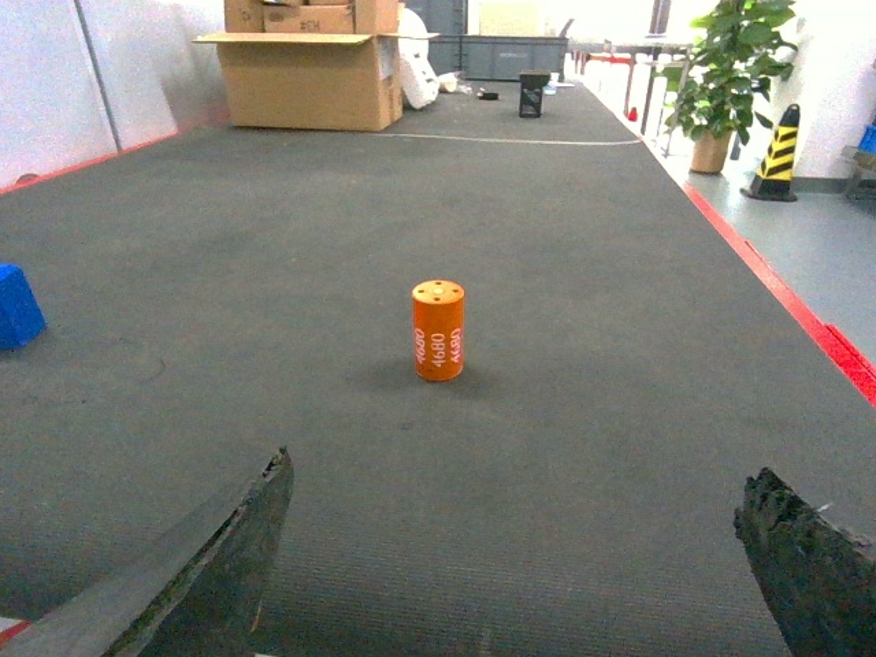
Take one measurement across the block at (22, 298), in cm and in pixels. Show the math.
True span ≈ 7.5 cm
Opposite edges: (22, 271), (22, 345)
Apparent span = 345 - 271 = 74 px
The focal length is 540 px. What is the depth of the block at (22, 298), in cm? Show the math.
Distance = focal length · true span / apparent span = 540 · 7.5 / 74 = 54.7 cm
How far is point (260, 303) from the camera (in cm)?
63.4
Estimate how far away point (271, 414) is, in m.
0.457
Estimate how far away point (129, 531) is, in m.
0.357
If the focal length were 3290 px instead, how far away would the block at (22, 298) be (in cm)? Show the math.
Distance = focal length · true span / apparent span = 3290 · 7.5 / 74 = 333.4 cm
